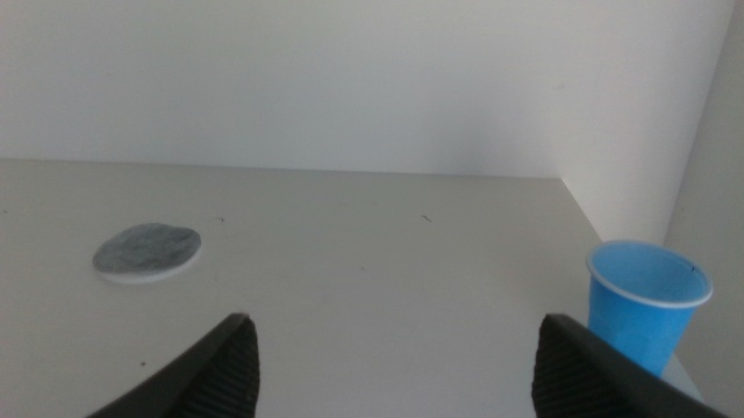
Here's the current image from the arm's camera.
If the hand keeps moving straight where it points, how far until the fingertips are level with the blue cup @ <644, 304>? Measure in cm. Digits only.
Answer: 17
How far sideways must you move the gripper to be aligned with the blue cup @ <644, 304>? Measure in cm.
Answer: 15 right
